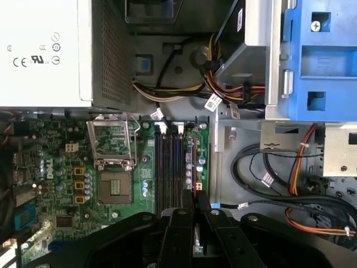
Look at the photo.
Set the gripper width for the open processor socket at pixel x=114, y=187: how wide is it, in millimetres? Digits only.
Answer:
41
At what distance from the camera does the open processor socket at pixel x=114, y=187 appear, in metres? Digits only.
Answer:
0.282
